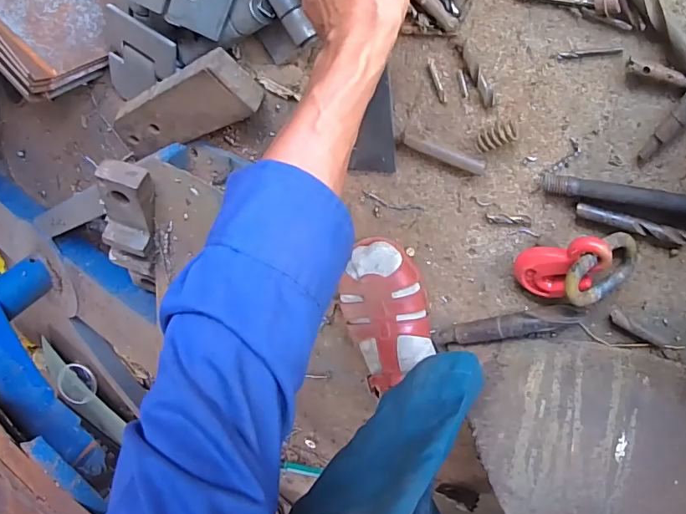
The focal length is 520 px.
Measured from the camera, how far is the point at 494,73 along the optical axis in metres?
0.393

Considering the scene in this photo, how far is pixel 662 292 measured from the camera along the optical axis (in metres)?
0.426

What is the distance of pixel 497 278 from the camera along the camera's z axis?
0.499 metres

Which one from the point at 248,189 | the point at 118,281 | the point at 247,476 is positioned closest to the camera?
the point at 247,476

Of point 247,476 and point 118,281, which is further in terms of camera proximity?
point 118,281

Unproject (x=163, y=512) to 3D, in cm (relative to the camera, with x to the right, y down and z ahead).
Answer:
(-8.8, 12.2, 21.2)

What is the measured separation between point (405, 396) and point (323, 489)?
0.336 feet

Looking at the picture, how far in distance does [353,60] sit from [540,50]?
165 millimetres

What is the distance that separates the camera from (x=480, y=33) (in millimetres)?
381

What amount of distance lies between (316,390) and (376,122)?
16.33 inches

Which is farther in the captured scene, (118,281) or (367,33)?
(118,281)

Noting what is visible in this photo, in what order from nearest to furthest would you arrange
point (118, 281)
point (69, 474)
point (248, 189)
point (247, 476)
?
point (247, 476) → point (248, 189) → point (69, 474) → point (118, 281)

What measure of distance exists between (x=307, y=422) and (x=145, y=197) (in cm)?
44.5

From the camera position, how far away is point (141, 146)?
1.882 feet

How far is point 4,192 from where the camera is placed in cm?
83.1

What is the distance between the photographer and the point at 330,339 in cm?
65.4

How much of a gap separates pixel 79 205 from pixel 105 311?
0.192m

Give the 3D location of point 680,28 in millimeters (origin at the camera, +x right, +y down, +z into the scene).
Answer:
(253, -169, 298)

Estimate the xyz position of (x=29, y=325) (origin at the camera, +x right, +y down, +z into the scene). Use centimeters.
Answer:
(-82.2, 19.7, 115.7)

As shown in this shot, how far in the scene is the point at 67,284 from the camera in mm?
777

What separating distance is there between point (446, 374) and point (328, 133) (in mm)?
209

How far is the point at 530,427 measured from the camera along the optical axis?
436 mm
